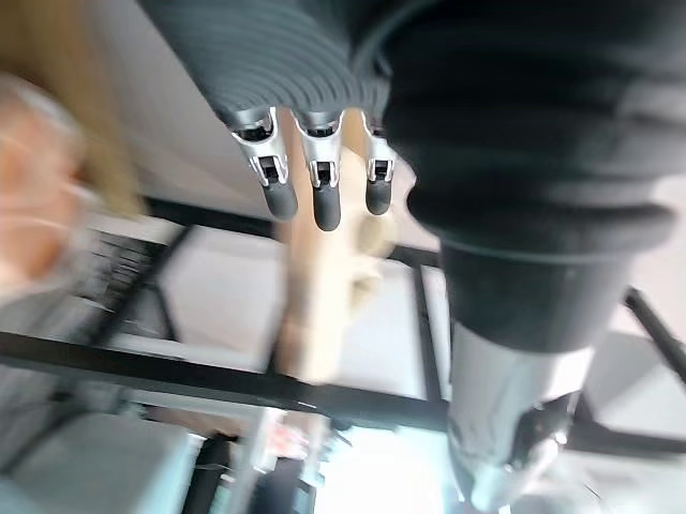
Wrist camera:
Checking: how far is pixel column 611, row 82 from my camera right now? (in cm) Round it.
4 centimetres

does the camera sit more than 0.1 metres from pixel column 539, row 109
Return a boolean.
False

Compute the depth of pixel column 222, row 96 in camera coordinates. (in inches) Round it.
3 inches

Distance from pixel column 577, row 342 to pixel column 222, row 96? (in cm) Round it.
9 centimetres

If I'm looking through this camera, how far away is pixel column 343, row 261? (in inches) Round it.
9 inches

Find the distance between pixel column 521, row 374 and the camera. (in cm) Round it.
6 centimetres

